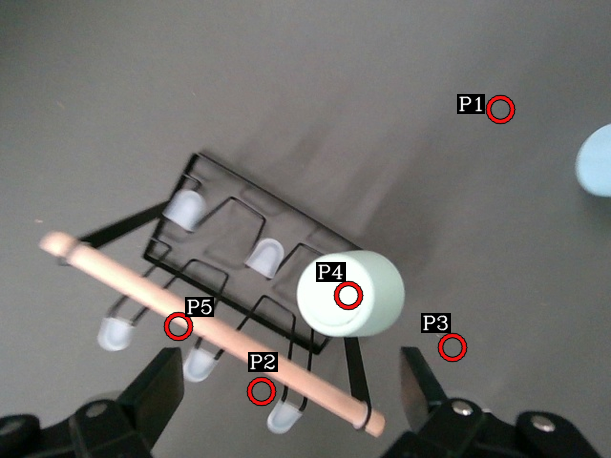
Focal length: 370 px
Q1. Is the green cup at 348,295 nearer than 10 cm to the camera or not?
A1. no

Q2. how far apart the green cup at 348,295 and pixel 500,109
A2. About 27.1 cm.

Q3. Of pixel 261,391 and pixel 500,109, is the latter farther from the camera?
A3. no

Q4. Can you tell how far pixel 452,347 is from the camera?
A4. Roughly 43.5 cm.

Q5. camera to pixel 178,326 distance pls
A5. 42.8 cm, roughly.

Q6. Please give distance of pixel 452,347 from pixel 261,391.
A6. roughly 23.6 cm

